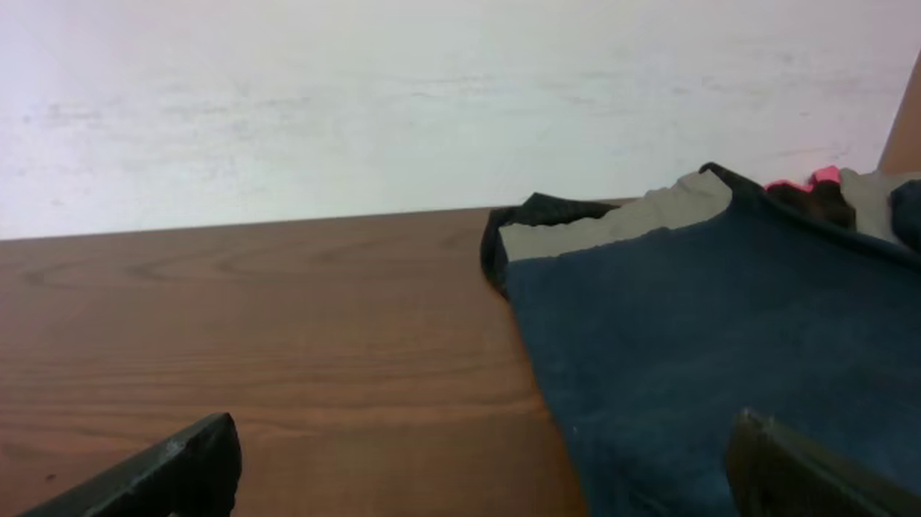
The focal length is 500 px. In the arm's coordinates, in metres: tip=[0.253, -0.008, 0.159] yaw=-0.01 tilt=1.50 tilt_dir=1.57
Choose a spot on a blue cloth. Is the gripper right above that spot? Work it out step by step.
Blue cloth: at (761, 310)
Going straight down, the gripper lands: below the picture
Offset right in the picture ≈ 0.200 m
Offset up in the picture ≈ 0.242 m
Picture right, in the arm's axes = (cos(yaw), sin(yaw)) = (cos(-0.01), sin(-0.01)) = (1.000, -0.010)
Picture up, in the arm's axes = (-sin(yaw), cos(yaw)) = (0.010, 1.000)
Move = offset right × picture right + offset up × picture up = 0.200 × (1.000, -0.010) + 0.242 × (0.010, 1.000) = (0.202, 0.240) m
New position = tip + move = (0.253, -0.008) + (0.202, 0.240) = (0.455, 0.232) m
Length of the move = √(0.202² + 0.240²) = 0.314 m
Lined up (within 0.02 m)? 0.314 ≥ 0.02, so no
